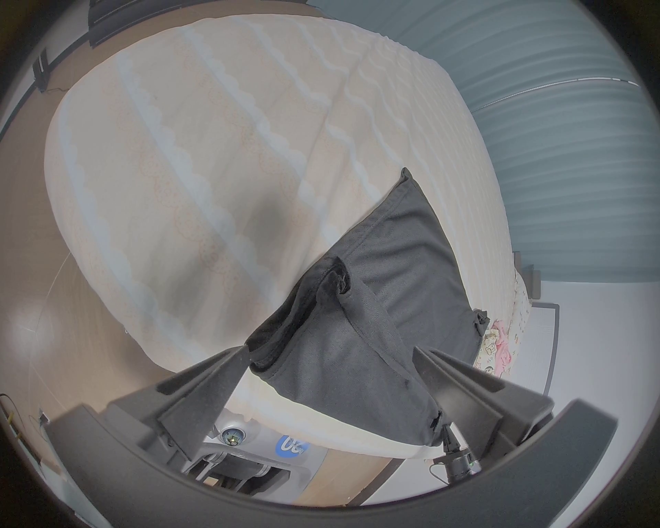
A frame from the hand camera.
The estimated depth of pixel <181, 166> from the camera is 9.5cm.
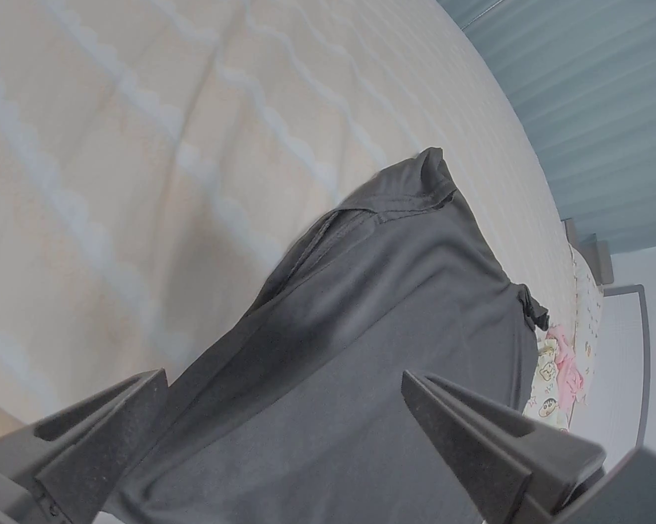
The estimated depth of pixel <372, 386> from the camera is 19.3cm.
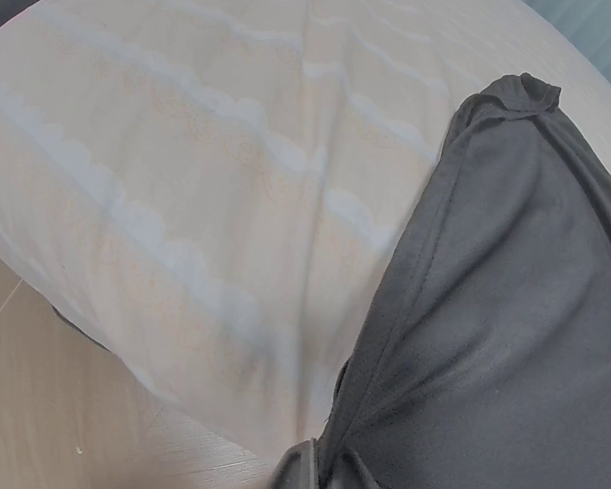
The estimated depth of pixel <484, 120> from the camera is 19.3cm.
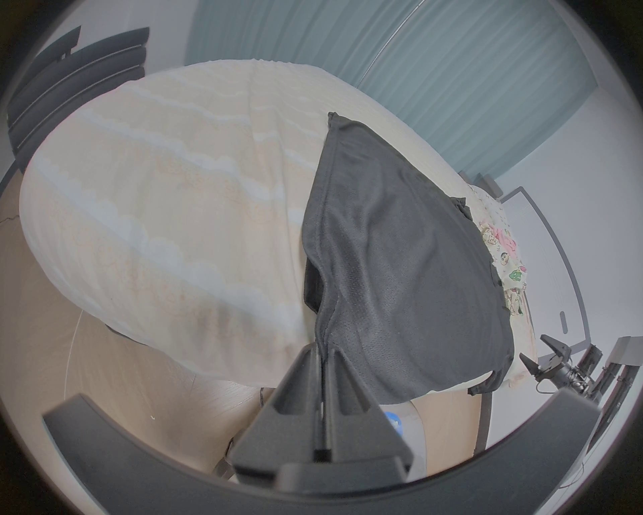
The estimated depth of pixel <185, 381> from the camera is 30.9cm.
